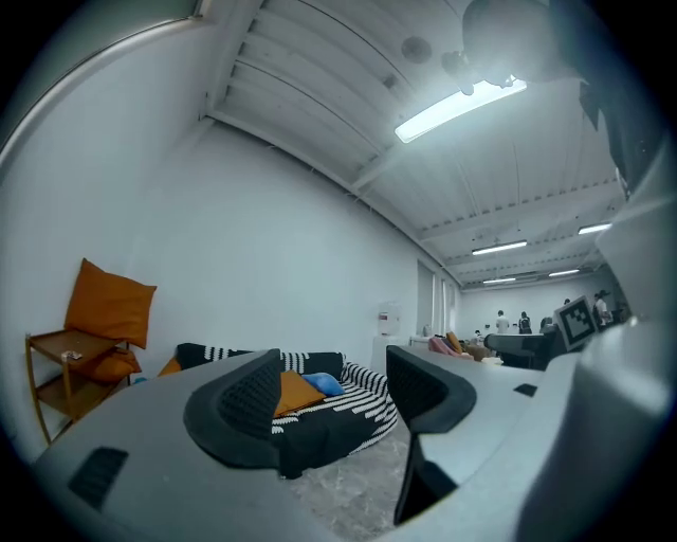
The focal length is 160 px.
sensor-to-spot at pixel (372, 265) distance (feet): 7.2
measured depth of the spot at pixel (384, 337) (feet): 6.3
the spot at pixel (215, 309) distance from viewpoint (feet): 3.4
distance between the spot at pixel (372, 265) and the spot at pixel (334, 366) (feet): 4.6
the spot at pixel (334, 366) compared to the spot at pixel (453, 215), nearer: spot at pixel (334, 366)
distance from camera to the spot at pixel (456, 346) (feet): 7.9
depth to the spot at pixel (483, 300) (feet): 14.0
